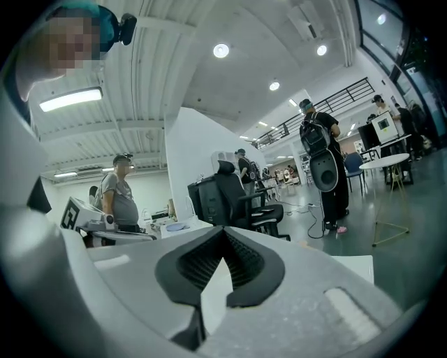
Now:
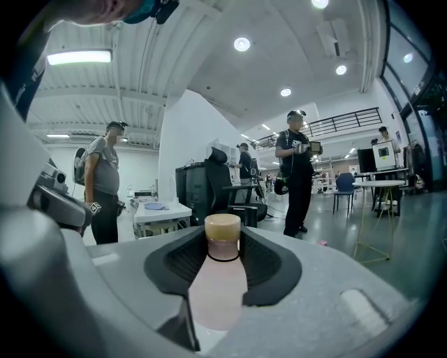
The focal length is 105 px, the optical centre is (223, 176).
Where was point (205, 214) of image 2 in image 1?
[225, 225]
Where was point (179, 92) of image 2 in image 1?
[175, 112]
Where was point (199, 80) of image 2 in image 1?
[189, 95]
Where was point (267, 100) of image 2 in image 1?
[258, 98]
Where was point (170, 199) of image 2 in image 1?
[189, 218]
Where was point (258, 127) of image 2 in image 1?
[255, 126]
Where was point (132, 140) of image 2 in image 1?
[138, 166]
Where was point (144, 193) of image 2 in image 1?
[160, 214]
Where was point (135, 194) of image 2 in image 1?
[153, 217]
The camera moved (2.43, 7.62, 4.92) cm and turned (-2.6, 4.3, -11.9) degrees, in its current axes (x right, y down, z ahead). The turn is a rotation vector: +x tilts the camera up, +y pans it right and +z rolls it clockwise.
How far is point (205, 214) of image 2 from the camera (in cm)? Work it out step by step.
In image 1: (225, 225)
Lens distortion: small
Corrected for the turn = (225, 225) rotated by (2.6, -4.3, 11.9) degrees = (208, 218)
Disparity in y = 218 - 214 = 4 px, too small to triangulate
Depth ≈ 124.8 cm
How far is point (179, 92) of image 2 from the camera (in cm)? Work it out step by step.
In image 1: (175, 112)
Lens distortion: too large to triangulate
Depth ≈ 147.6 cm
